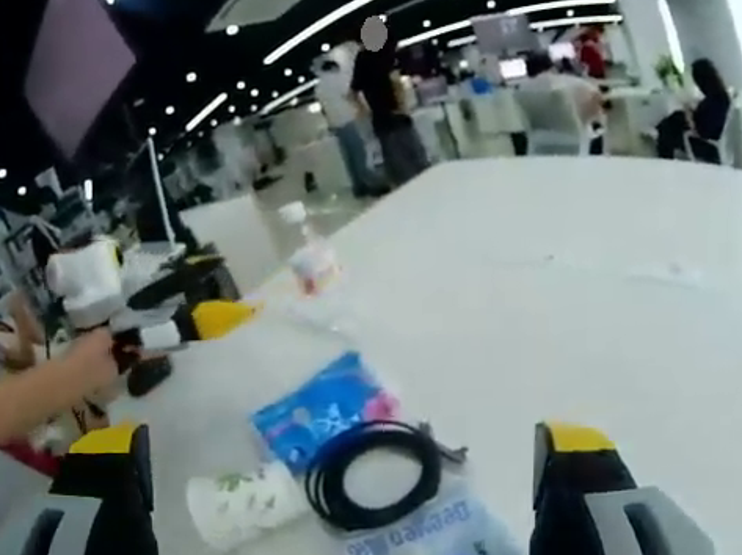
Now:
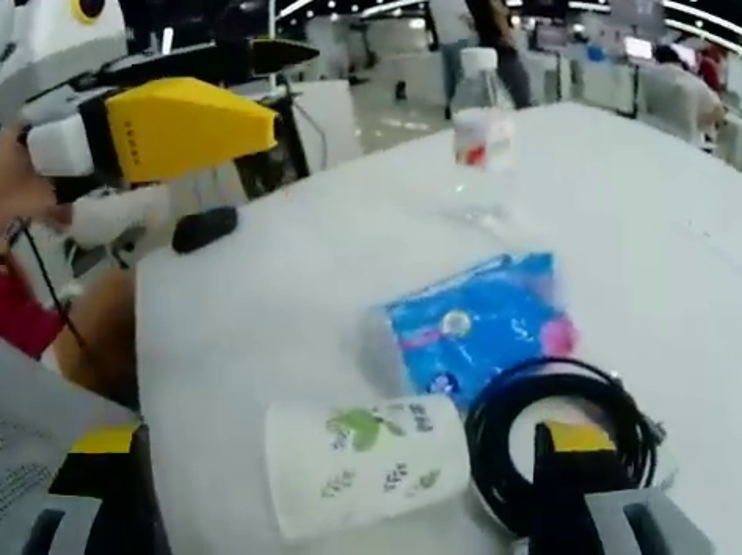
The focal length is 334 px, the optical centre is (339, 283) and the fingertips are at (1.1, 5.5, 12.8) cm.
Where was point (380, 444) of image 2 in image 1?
[240, 487]
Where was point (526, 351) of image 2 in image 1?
[351, 421]
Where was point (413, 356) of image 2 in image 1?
[274, 441]
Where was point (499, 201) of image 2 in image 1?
[346, 306]
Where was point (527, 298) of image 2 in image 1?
[353, 385]
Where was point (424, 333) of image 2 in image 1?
[280, 425]
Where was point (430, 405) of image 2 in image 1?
[267, 467]
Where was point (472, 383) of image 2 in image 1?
[314, 449]
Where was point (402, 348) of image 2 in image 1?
[265, 438]
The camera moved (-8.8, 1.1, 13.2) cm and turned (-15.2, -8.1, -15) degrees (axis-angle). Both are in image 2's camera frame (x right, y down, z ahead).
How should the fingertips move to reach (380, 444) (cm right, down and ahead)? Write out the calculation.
In image 1: (240, 487)
Lens distortion: too large to triangulate
Estimated depth ≈ 11.7 cm
Right of the camera ≈ 1.6 cm
Down from the camera ≈ 6.2 cm
From the fingertips = (right, down, depth) - fingertips = (1.6, 6.2, 11.7) - (1.1, 5.5, 12.8) = (0.5, 0.7, -1.1) cm
Between the fingers? yes
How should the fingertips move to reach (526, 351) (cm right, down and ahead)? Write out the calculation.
In image 1: (351, 421)
Lens distortion: too large to triangulate
Estimated depth ≈ 18.3 cm
Right of the camera ≈ 11.7 cm
Down from the camera ≈ 4.3 cm
From the fingertips = (right, down, depth) - fingertips = (11.7, 4.3, 18.3) - (1.1, 5.5, 12.8) = (10.6, -1.2, 5.5) cm
Between the fingers? no
